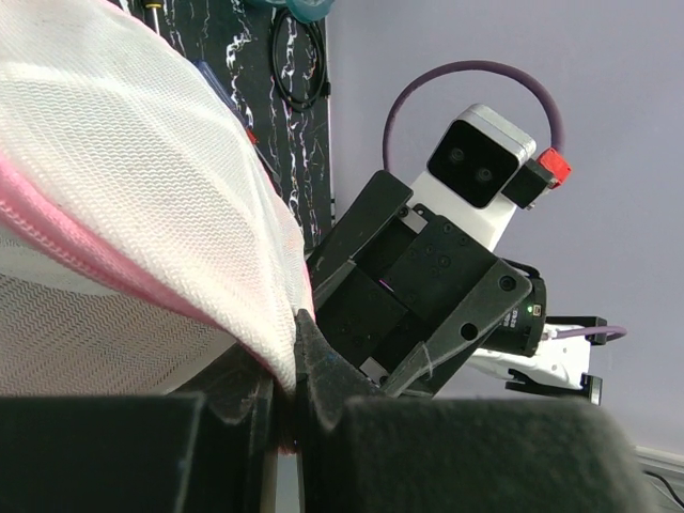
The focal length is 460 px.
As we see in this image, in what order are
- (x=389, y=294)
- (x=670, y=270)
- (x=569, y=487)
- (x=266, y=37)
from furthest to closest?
(x=670, y=270)
(x=266, y=37)
(x=389, y=294)
(x=569, y=487)

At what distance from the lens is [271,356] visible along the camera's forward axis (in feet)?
0.306

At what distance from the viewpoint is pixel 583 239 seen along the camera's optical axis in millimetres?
703

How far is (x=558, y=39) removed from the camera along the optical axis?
65.9 centimetres

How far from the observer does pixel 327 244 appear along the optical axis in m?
0.233

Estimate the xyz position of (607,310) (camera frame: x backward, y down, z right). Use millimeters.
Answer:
(-718, 80, 388)

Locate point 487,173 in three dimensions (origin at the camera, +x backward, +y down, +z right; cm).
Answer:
(-25.2, -4.3, 7.6)

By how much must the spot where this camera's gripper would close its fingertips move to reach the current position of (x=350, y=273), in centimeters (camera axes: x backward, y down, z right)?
(-10.4, -1.0, 2.2)

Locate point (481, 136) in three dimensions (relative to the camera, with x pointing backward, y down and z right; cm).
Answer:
(-24.4, -6.1, 7.0)

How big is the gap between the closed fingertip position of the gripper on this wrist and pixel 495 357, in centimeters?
39.1

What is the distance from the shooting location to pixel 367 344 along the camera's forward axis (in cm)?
24.7

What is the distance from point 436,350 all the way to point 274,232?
11.5 cm

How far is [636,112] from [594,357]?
0.357m

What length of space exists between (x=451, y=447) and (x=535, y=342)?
310 millimetres

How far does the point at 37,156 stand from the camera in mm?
86

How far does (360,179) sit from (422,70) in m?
0.200

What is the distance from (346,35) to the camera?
78.5 centimetres

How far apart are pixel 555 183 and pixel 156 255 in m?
0.230

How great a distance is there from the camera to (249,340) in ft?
0.305

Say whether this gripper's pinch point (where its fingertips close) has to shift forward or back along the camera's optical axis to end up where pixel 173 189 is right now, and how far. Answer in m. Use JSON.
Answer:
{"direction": "back", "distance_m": 0.041}

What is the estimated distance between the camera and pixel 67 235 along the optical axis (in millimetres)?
82

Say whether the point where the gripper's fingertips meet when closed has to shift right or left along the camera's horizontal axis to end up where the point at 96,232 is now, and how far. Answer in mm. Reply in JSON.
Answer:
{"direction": "left", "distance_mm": 29}

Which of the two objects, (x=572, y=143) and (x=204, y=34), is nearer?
(x=204, y=34)

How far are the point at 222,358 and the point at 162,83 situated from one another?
0.079m

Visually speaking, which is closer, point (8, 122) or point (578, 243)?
point (8, 122)

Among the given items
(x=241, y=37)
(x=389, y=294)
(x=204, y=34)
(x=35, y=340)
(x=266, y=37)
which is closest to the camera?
(x=35, y=340)

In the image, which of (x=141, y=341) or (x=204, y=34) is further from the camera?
(x=204, y=34)
